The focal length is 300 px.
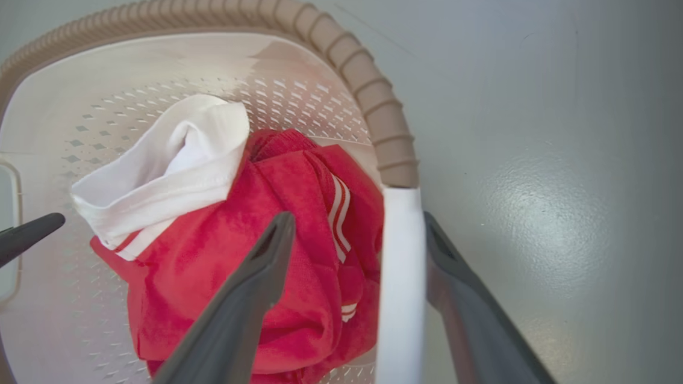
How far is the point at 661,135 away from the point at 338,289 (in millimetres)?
193

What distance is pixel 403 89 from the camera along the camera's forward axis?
0.701 feet

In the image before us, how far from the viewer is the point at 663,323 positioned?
149mm

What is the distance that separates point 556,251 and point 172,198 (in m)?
0.222

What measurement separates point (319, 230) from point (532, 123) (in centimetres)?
14.5

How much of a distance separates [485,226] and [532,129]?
0.217 ft

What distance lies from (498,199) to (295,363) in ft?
0.499

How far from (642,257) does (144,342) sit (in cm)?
28.4

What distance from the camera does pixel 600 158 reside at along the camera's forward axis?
164 millimetres

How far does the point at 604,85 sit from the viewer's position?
16.4cm

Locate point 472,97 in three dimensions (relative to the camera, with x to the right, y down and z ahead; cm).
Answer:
(8.7, -6.2, 19.4)

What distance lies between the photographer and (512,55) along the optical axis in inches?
7.28

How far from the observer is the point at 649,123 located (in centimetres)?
15.5

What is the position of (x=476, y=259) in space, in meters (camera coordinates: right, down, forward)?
(0.088, 0.044, 0.190)

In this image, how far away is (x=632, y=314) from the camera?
6.11 inches

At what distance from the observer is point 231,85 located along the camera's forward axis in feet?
0.515

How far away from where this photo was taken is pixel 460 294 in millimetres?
72

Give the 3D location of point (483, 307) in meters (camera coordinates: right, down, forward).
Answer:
(0.033, 0.027, 0.067)
